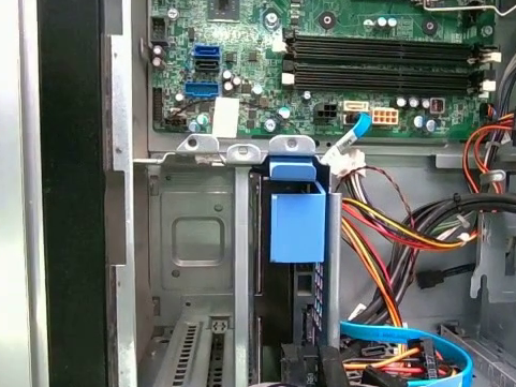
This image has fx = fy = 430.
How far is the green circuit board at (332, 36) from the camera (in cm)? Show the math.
Physical span ≈ 23.9 cm
Edge pixels: (151, 33), (492, 39)
Apparent span = √((492 - 151)² + (39 - 33)²) = 341 px
Depth = focal length · physical span / apparent span = 430 · 23.9 / 341 = 30.1 cm
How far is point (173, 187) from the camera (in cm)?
30.4
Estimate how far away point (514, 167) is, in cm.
28.7
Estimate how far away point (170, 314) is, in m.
0.308
